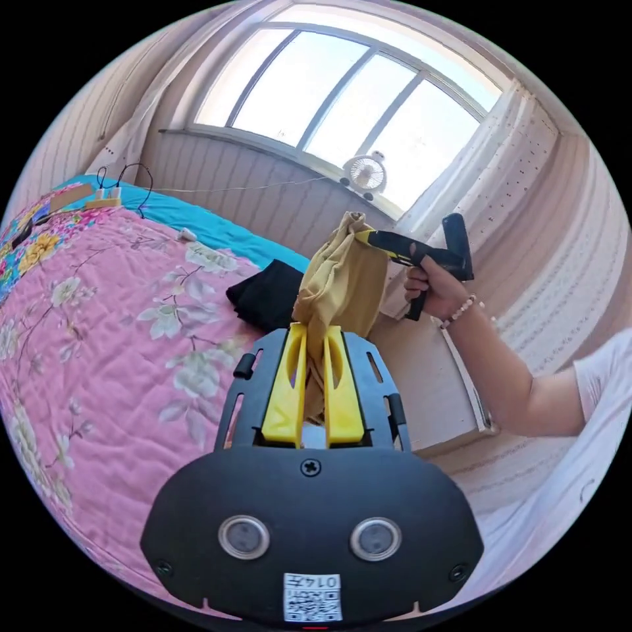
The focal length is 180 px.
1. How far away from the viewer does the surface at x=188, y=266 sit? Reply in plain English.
The surface at x=188, y=266 has a depth from the camera of 0.489 m.
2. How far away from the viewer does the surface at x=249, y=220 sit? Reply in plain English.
The surface at x=249, y=220 has a depth from the camera of 1.364 m.
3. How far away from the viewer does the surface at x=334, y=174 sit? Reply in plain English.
The surface at x=334, y=174 has a depth from the camera of 1.163 m.
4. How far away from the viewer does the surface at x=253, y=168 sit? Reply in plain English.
The surface at x=253, y=168 has a depth from the camera of 1.087 m.
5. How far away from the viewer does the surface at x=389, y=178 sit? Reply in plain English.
The surface at x=389, y=178 has a depth from the camera of 1.076 m.
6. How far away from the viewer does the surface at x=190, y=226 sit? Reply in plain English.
The surface at x=190, y=226 has a depth from the camera of 0.618 m.
